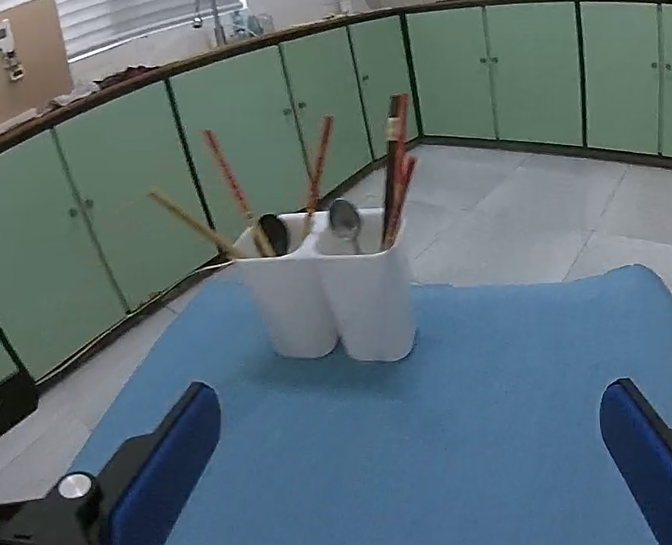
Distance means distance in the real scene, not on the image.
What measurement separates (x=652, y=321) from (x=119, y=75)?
1.692 meters

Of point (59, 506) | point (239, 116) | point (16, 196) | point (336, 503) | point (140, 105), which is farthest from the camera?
point (239, 116)

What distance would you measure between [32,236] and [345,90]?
1.452 m

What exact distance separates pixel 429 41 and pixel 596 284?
7.002ft

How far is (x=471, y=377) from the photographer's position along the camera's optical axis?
1.273 ft

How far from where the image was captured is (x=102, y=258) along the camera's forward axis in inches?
56.62

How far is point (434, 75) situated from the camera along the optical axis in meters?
2.291

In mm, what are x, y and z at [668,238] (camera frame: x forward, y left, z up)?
(1276, -1082, 102)

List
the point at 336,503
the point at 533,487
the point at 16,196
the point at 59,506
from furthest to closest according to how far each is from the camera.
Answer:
the point at 16,196, the point at 336,503, the point at 533,487, the point at 59,506

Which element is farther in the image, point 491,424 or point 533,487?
point 491,424

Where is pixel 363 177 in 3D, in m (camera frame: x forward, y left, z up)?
(2.286, -0.131, 0.462)

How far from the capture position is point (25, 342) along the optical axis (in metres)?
1.277

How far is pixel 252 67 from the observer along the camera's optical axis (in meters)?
1.658

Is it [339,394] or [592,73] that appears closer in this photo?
[339,394]

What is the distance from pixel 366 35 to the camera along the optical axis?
2062mm

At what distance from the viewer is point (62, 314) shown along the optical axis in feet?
4.476

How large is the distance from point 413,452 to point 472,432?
0.157 feet

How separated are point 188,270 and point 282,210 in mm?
473

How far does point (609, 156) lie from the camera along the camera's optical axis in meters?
1.869

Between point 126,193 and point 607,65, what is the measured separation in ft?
6.421

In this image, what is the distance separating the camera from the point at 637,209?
4.816ft

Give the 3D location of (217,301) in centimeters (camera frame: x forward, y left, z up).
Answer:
(59.4, 15.1, -3.8)

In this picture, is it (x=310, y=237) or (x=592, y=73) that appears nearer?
(x=310, y=237)
